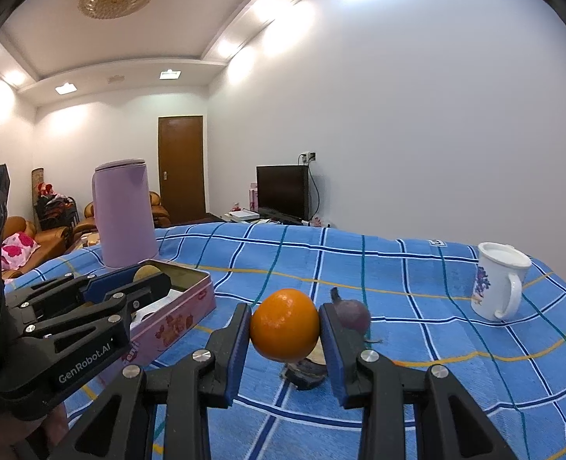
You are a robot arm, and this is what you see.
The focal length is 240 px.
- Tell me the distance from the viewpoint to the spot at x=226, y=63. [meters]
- 3.178 m
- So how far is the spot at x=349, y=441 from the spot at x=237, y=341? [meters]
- 0.134 m
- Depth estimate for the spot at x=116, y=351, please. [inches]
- 3.3 in
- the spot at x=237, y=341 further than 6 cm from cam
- yep
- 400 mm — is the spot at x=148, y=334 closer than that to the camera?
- yep
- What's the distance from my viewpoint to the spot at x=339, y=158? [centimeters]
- 169.7 cm
